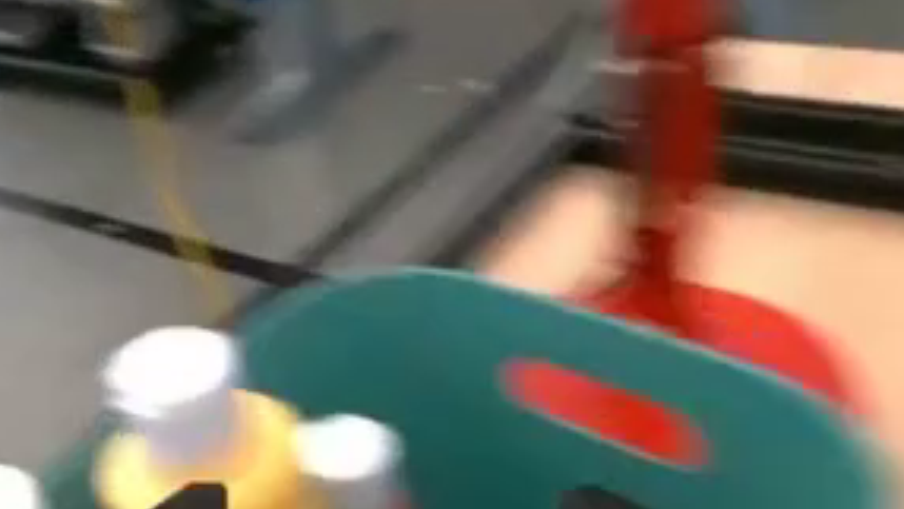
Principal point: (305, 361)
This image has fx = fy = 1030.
Relative to the camera, where is the red bottle? Axes are x right, y down, z forward; units are centimetres.
[1.2, 2.5, 29.0]

